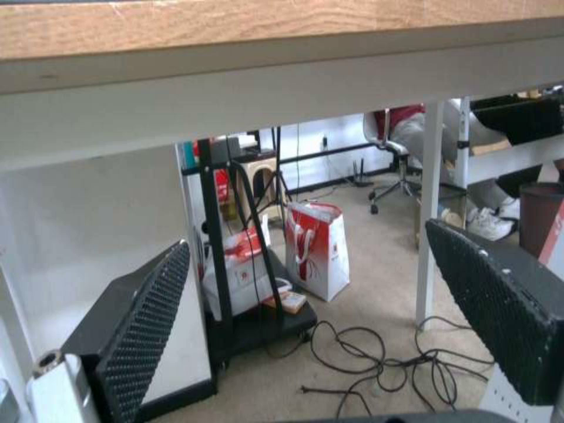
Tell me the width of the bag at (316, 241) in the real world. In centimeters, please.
30.5 centimeters

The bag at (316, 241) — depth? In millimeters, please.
1298 millimeters

